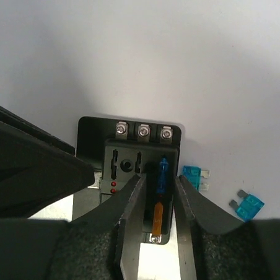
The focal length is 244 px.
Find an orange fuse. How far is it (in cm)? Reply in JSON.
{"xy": [158, 217], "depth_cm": 14.7}
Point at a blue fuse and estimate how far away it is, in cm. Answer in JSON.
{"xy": [162, 173], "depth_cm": 14.7}
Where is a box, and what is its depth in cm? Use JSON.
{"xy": [124, 162], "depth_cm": 14.8}
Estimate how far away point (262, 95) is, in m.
0.161
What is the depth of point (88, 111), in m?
0.162
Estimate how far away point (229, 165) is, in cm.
16.7
